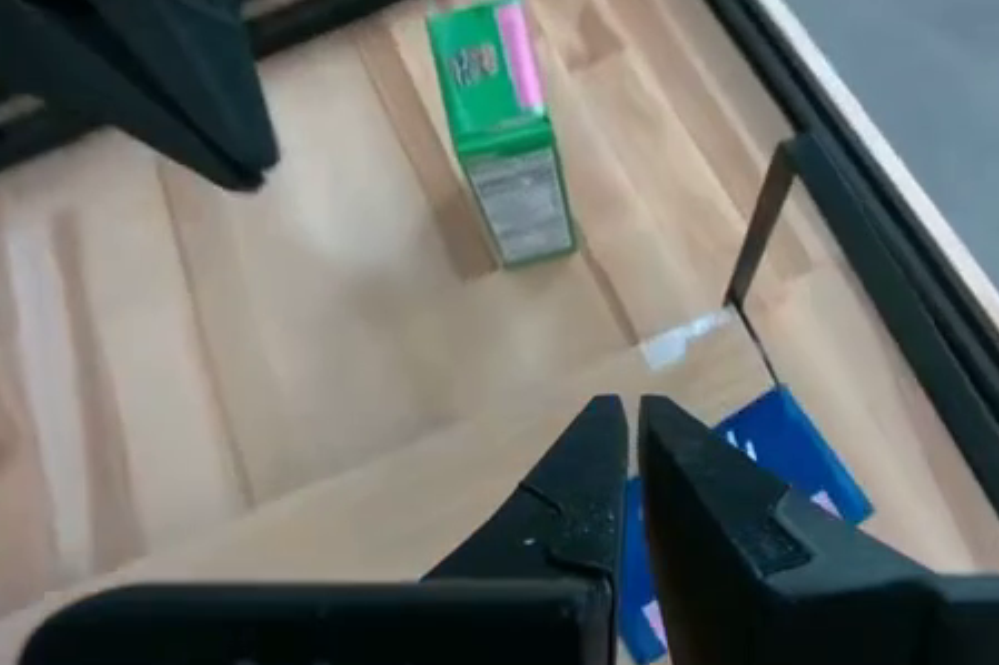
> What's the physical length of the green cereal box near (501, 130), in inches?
Approx. 5 in.
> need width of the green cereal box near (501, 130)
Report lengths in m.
Approx. 0.04 m.
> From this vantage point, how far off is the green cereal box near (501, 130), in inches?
Approx. 11 in.
